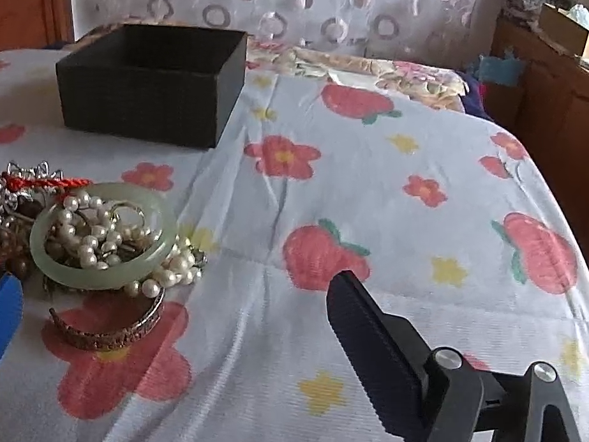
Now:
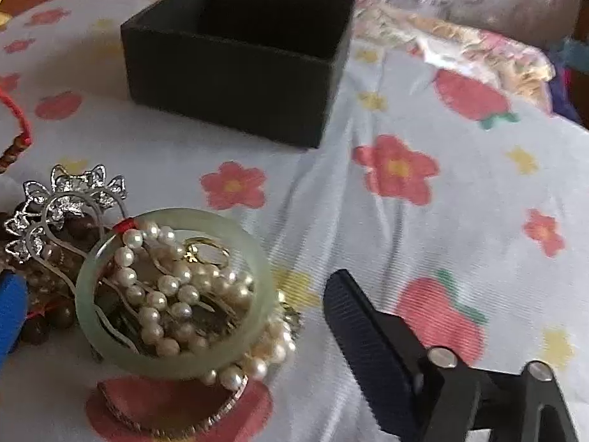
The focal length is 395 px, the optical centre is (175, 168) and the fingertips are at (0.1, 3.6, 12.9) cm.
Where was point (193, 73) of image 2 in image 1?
[112, 96]
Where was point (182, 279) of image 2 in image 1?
[109, 228]
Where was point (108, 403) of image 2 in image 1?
[58, 324]
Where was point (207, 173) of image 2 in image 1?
[127, 170]
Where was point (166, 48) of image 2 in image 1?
[92, 80]
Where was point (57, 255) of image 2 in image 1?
[13, 225]
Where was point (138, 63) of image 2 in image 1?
[69, 94]
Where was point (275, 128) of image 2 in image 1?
[179, 136]
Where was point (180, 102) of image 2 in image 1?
[104, 122]
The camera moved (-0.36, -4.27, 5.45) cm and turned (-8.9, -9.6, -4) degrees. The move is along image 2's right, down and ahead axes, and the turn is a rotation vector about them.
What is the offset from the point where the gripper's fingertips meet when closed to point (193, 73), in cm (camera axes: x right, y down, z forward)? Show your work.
Match in image 1: (112, 96)
Lens distortion: small
Corrected for the turn = (112, 96) rotated by (8.9, 9.6, 4) degrees = (185, 29)
Disparity in y = 29 - 73 = -44 px
Pixels from centre = 29 - 168 = -139 px
Depth = (focal length * move down - pixels from centre * move ahead) / disparity = (395 * (-4.27) - (-139) * 5.45) / (-44) = (-1686.65 - (-757.55)) / (-44) = -929.1 / (-44) = 21.1 cm
Right of the camera = (x - centre x) * depth / focal length = (193 - 175) * 21.1 / 395 = 1.0 cm
Down from the camera = (y - centre y) * depth / focal length = (73 - 168) * 21.1 / 395 = -5.1 cm
Offset = (right, down, depth) - fingertips = (1.0, -5.1, 21.1) - (0.1, 3.6, 12.9) = (0.9, -8.7, 8.2) cm
Between the fingers? no
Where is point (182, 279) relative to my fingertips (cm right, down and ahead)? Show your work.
Match in image 1: (109, 228)
Lens distortion: small
Corrected for the turn = (109, 228) rotated by (8.9, 9.6, 4) degrees = (174, 163)
Disparity in y = 163 - 279 = -116 px
Pixels from centre = 163 - 168 = -5 px
Depth = (focal length * move down - pixels from centre * move ahead) / disparity = (395 * (-4.27) - (-5) * 5.45) / (-116) = (-1686.65 - (-27.25)) / (-116) = -1659.4 / (-116) = 14.3 cm
Right of the camera: about 0.3 cm
Down from the camera: about 4.2 cm
Offset = (right, down, depth) - fingertips = (0.3, 4.2, 14.3) - (0.1, 3.6, 12.9) = (0.2, 0.6, 1.4) cm
Between the fingers? maybe
